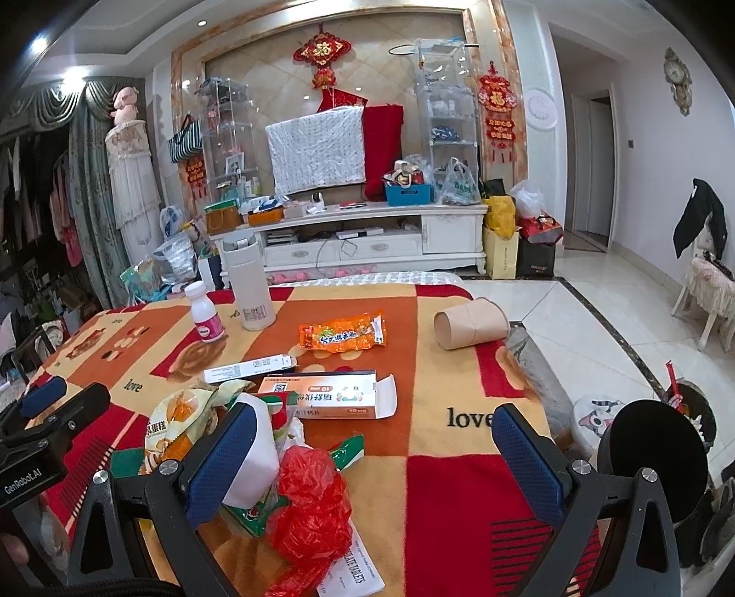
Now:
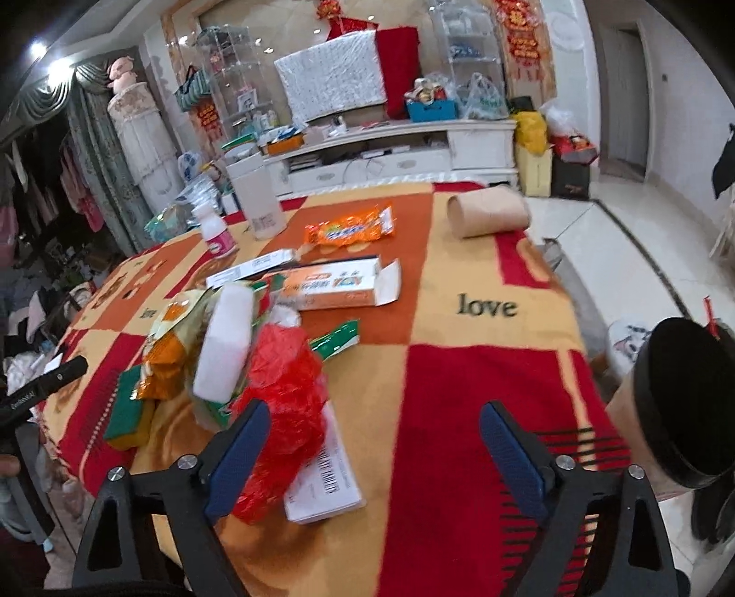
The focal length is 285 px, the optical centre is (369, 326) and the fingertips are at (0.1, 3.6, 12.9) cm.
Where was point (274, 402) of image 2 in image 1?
[313, 519]
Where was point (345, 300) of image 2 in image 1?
[348, 413]
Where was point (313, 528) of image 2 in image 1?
out of view
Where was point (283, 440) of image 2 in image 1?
[319, 547]
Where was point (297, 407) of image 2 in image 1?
[332, 521]
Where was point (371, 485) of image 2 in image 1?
[389, 574]
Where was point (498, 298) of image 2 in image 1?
[481, 410]
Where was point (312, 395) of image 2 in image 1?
[341, 509]
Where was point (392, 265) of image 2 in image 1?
[387, 380]
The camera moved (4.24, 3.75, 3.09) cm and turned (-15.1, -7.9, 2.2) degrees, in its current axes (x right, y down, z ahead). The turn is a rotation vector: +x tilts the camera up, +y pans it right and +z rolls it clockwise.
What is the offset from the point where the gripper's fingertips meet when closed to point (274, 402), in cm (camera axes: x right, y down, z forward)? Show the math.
Same point in image 1: (313, 519)
Lens distortion: large, but it mostly cancels out here
Without the rotation = (313, 519) rotated by (15.1, 7.9, -2.2) degrees = (363, 423)
Parallax in x = 363 − 274 = 89 px
Pixels from centre = 363 − 369 = -6 px
Depth = (focal length × move right − pixels from centre × move ahead) ÷ parallax = (285 × 4.24 − (-6) × 3.09) ÷ 89 = (1208.4 − (-18.54)) ÷ 89 = 1226.94 ÷ 89 = 13.8 cm
Right of the camera ≈ -4.9 cm
Down from the camera ≈ 3.9 cm
Offset = (right, down, depth) − fingertips = (-4.9, 3.9, 13.8) − (0.1, 3.6, 12.9) = (-5.0, 0.3, 0.9) cm
Between the fingers? no
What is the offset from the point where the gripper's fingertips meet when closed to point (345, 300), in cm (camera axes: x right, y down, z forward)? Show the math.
Same point in image 1: (348, 413)
Lens distortion: small
Without the rotation = (348, 413) rotated by (15.1, 7.9, -2.2) degrees = (389, 335)
Parallax in x = 389 − 345 = 44 px
Pixels from centre = 389 − 369 = 20 px
Depth = (focal length × move right − pixels from centre × move ahead) ÷ parallax = (285 × 4.24 − 20 × 3.09) ÷ 44 = (1208.4 − 61.8) ÷ 44 = 1146.6 ÷ 44 = 26.1 cm
Right of the camera = (x − centre x) × depth ÷ focal length = (345 − 369) × 26.1 ÷ 285 = -2.2 cm
Down from the camera = (y − centre y) × depth ÷ focal length = (300 − 326) × 26.1 ÷ 285 = -2.4 cm
Offset = (right, down, depth) − fingertips = (-2.2, -2.4, 26.1) − (0.1, 3.6, 12.9) = (-2.3, -6.0, 13.2) cm
Between the fingers? no
